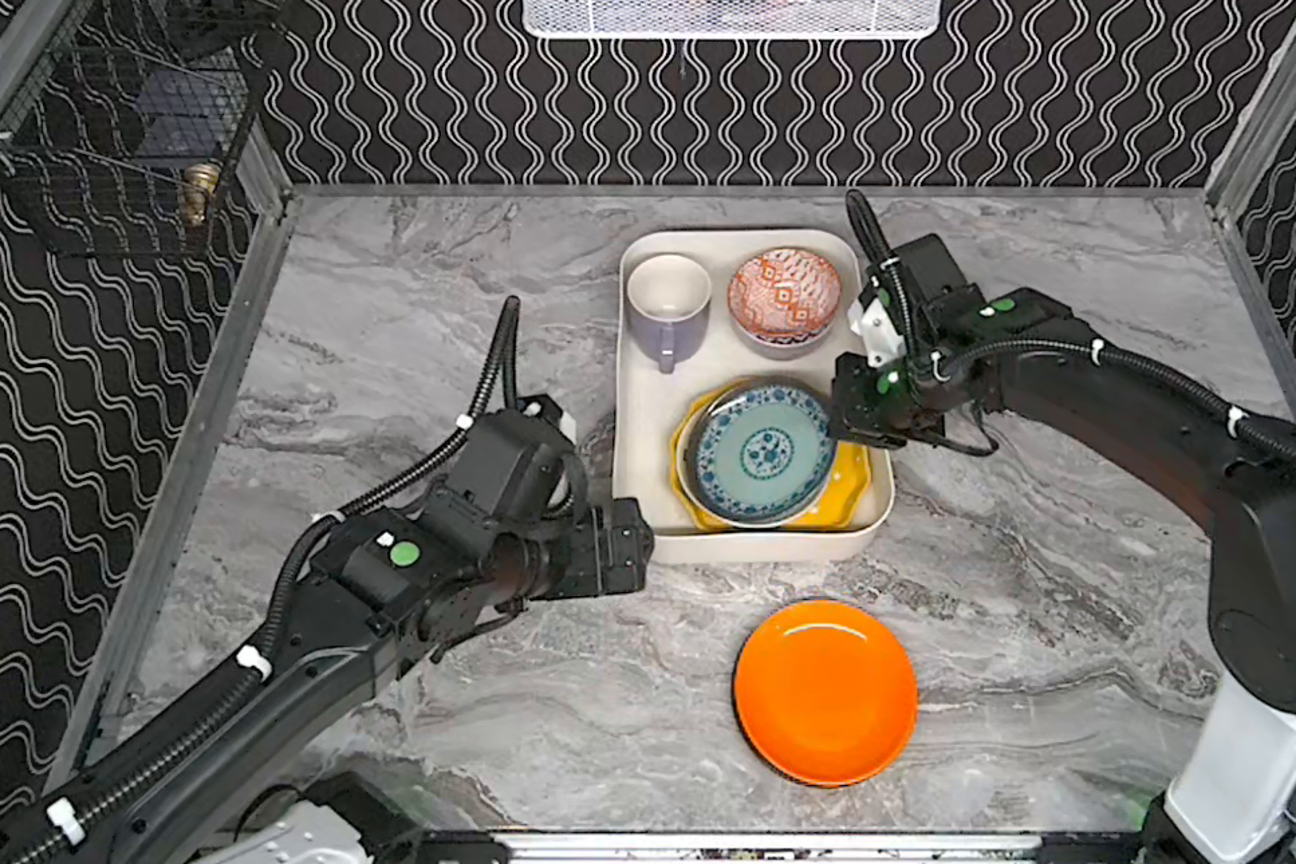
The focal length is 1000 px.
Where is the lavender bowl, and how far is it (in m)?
(772, 327), 1.061 m
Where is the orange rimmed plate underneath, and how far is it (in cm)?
(819, 670), 85.3 cm
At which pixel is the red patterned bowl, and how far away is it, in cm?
(787, 302), 107.3 cm
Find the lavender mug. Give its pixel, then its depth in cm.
(669, 300), 107.6 cm
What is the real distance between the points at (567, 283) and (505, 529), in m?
0.572
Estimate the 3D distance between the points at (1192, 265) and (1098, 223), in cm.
11.4
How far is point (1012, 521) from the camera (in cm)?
95.6
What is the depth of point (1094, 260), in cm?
116.5
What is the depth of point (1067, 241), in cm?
118.9
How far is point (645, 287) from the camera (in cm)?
104.0
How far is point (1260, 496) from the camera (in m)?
0.487
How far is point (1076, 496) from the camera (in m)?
0.977
